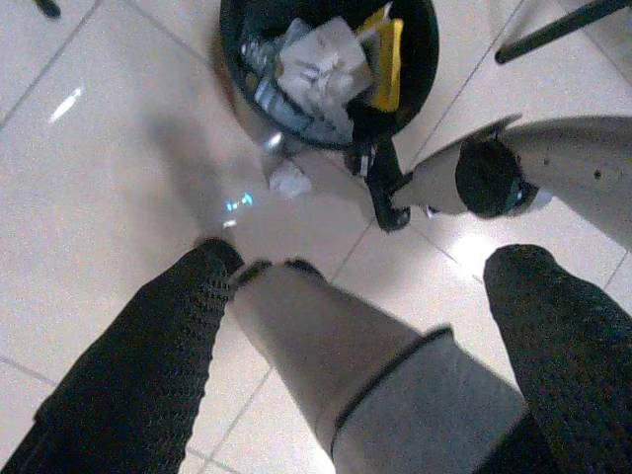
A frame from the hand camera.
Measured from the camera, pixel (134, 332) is 6.8 cm away.
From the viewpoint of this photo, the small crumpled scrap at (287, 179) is 64.8 cm away.
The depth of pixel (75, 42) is 55.7 cm.
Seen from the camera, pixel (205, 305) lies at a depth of 8.6 cm.
